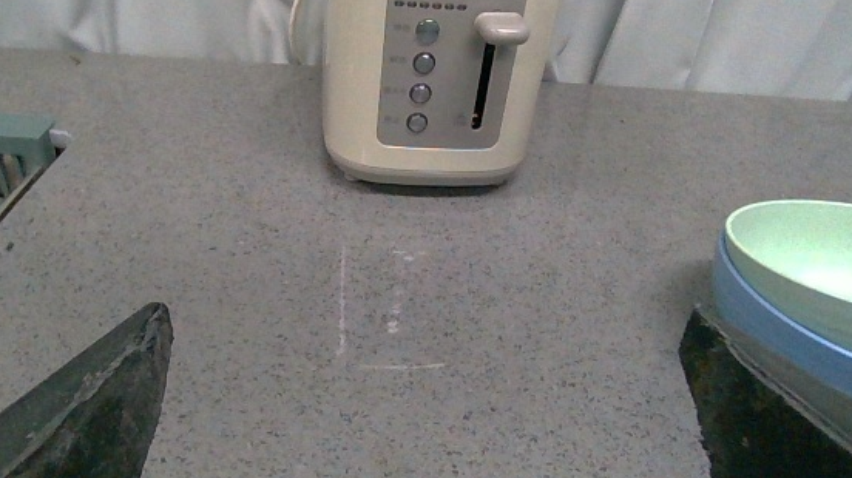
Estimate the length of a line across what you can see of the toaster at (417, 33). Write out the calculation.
Actual size ≈ 14.9 cm
Edges: (326, 28), (548, 41)
Size in the image = √((548 − 326)² + (41 − 28)²) = 222 px
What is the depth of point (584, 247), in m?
0.428
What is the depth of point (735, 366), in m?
0.083
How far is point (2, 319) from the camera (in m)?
0.338
